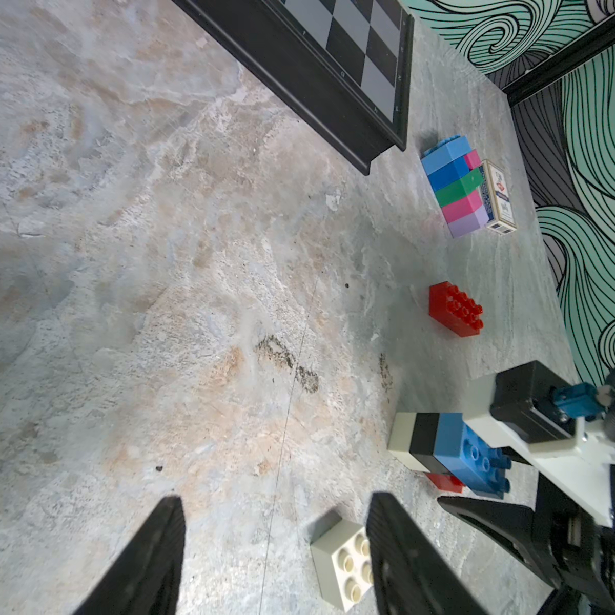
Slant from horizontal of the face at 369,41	0 deg
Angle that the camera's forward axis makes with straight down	44 deg
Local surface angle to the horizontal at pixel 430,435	89 deg
